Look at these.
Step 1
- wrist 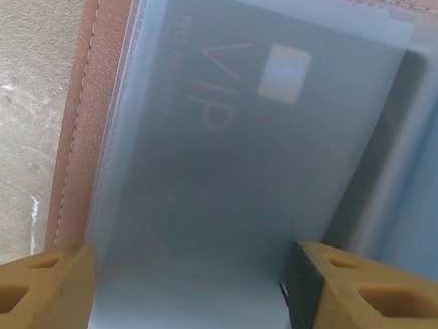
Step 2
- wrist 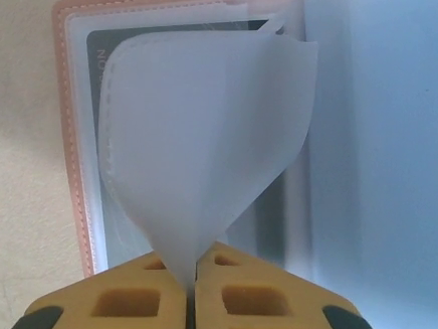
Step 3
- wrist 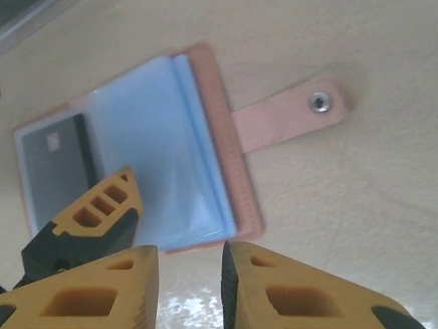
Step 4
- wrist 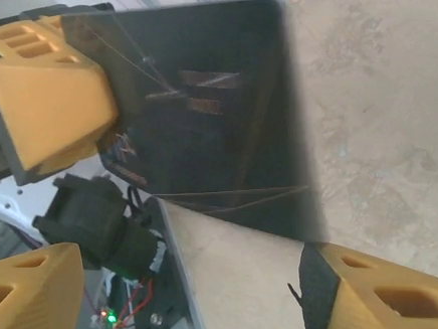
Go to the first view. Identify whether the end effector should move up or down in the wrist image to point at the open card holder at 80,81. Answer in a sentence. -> As shown by the wrist cam, the gripper reaches the open card holder at 80,81 in aim by moving up.
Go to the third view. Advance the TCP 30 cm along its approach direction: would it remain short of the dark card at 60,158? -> No.
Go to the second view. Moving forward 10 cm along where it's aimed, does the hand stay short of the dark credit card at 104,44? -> No.
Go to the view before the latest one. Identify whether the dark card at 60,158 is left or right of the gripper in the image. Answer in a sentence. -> To reach the dark card at 60,158, the hand has to go left.
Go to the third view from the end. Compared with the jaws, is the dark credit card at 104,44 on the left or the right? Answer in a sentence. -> Horizontally, the dark credit card at 104,44 is offset from the gripper to the left.
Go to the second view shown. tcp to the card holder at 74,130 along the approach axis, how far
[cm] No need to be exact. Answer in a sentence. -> The gripper's remaining advance to be level with the card holder at 74,130 is 5 cm.
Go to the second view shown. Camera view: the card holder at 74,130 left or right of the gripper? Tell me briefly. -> The card holder at 74,130 lies to the gripper's left.
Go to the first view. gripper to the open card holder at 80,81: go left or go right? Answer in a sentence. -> The side of the gripper that the open card holder at 80,81 is on is the left.
